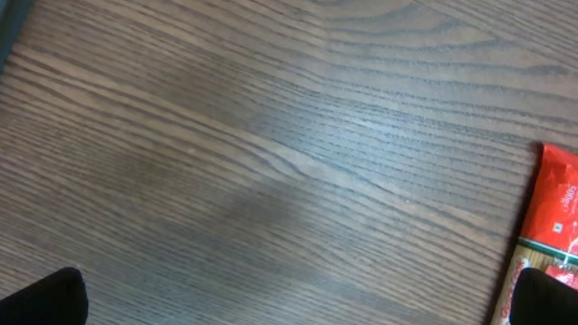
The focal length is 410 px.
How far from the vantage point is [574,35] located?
275 millimetres

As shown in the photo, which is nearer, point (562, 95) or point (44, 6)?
point (44, 6)

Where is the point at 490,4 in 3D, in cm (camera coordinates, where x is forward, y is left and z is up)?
(27.1, -13.8, 10.8)

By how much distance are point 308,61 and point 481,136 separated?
0.421 feet

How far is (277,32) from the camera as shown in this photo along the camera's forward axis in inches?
10.31

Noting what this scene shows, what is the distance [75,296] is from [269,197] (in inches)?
7.04

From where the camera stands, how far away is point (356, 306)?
271 mm

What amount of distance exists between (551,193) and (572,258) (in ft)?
0.13

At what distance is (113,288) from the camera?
0.26 metres

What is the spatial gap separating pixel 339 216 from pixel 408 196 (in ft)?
0.16

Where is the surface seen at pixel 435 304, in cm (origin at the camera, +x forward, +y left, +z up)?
(27.4, -9.9, -9.6)

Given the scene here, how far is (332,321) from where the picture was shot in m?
0.27

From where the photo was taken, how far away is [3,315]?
0.07 meters

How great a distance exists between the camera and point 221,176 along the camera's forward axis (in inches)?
10.34

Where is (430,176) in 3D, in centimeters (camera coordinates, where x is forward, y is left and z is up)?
(27.1, -9.5, -0.9)

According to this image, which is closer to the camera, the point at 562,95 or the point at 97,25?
the point at 97,25

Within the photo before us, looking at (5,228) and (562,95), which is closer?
(5,228)

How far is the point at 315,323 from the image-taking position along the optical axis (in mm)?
270

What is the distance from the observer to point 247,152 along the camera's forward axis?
0.26 metres

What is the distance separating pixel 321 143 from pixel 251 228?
7.1 centimetres
